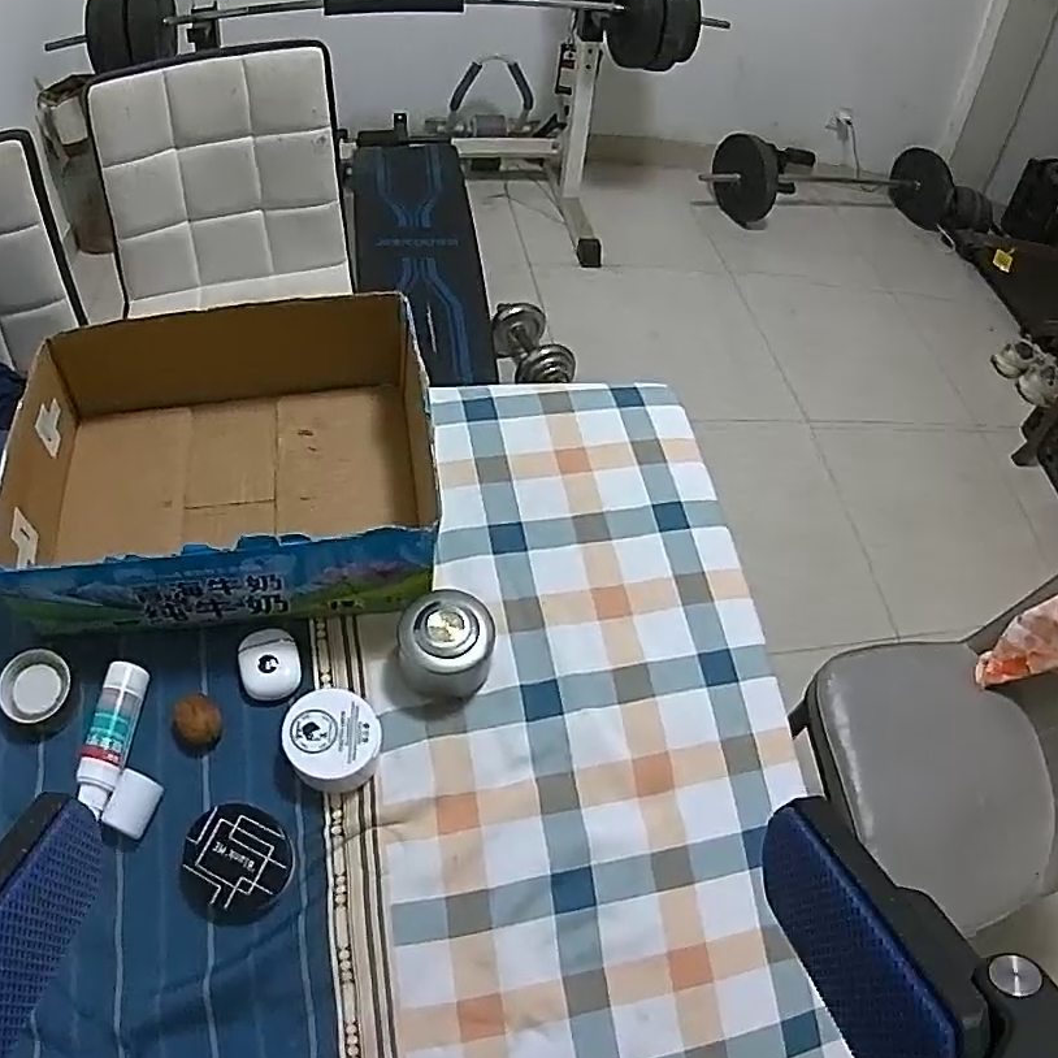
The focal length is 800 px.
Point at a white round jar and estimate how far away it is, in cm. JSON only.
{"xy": [333, 737], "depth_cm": 51.1}
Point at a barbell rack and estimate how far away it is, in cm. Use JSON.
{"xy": [397, 7], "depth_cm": 148.2}
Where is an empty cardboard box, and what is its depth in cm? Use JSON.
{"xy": [229, 471], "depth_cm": 65.9}
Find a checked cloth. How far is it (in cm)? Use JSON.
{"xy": [567, 731], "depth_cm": 54.5}
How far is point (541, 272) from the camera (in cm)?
189.7
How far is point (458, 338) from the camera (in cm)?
157.6
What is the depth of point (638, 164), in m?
2.228
